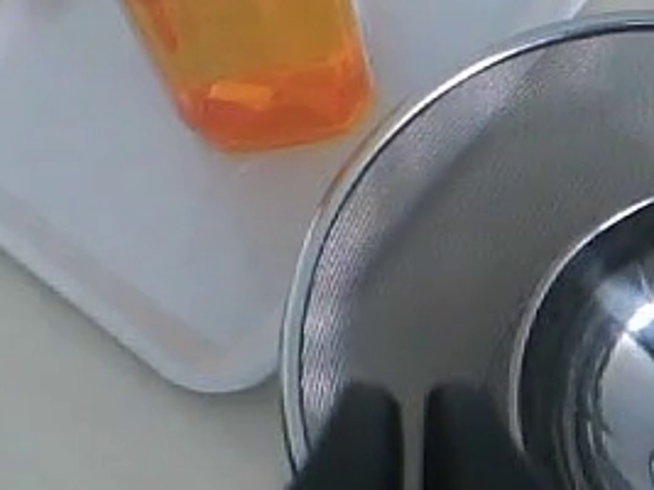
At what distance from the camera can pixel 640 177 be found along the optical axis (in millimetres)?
380

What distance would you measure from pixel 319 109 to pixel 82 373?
0.125 meters

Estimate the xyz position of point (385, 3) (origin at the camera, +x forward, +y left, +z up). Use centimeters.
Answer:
(49.0, -2.4, 9.9)

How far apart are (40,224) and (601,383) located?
0.224 meters

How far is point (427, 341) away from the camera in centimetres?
41.0

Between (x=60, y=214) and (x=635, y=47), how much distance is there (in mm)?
223

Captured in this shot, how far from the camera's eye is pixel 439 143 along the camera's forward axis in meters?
0.403

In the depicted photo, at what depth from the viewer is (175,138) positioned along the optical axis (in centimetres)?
47.7

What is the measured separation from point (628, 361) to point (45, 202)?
23.2cm

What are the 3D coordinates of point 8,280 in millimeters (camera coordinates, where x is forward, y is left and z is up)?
(462, 117, -12)

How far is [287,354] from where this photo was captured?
0.353m

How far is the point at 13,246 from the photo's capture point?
0.466 meters

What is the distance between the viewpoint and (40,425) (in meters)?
0.434

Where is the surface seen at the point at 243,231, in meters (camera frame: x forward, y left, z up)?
(0.454, 0.031, 0.005)

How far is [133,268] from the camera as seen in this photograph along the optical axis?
1.488 feet

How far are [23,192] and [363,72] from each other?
140 millimetres

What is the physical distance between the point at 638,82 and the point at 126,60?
212 millimetres

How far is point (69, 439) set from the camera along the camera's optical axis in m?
0.430
